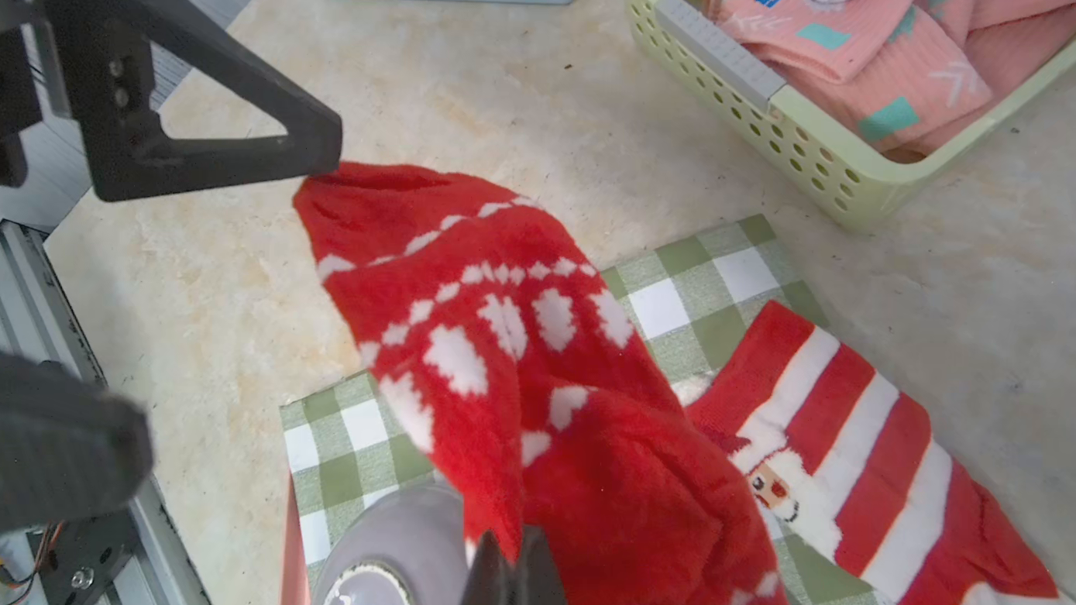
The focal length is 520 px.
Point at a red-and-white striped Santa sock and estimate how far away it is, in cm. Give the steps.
Position in the image: (827, 437)
Edge pixels: (878, 590), (971, 479)
Apparent size = √((971 - 878)² + (590 - 479)²) = 145 px
Physical size ≈ 5.9 cm
Depth = focal length · physical size / apparent size = 520 · 5.9 / 145 = 21.2 cm
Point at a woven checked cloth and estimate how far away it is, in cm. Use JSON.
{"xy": [692, 292], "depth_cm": 27.3}
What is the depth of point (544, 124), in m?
0.367
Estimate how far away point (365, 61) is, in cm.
45.2
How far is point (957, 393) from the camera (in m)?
0.238
